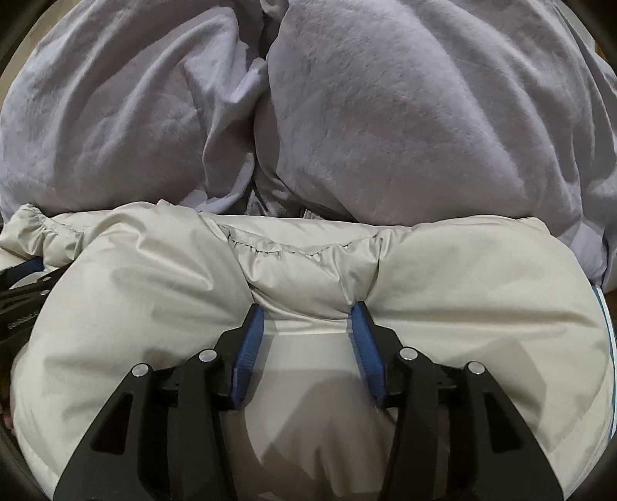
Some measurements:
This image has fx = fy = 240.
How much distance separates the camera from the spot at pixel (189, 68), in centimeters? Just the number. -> 11.7
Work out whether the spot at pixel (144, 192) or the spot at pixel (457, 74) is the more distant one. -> spot at pixel (144, 192)
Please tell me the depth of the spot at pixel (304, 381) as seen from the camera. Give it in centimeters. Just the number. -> 9.1
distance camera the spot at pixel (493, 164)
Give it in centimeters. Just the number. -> 9.8
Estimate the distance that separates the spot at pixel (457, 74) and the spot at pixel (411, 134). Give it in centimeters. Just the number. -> 4.9
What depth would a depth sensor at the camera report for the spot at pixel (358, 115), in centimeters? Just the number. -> 11.0
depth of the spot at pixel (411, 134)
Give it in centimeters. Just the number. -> 10.6
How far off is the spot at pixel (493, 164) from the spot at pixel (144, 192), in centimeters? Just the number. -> 25.1
